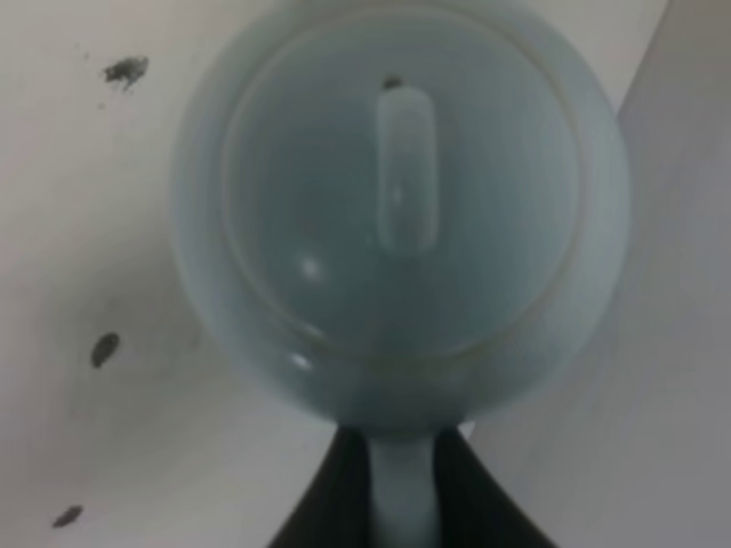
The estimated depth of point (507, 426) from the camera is 38.5 cm.
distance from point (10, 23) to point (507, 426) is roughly 31.3 cm
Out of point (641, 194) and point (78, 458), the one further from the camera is point (641, 194).
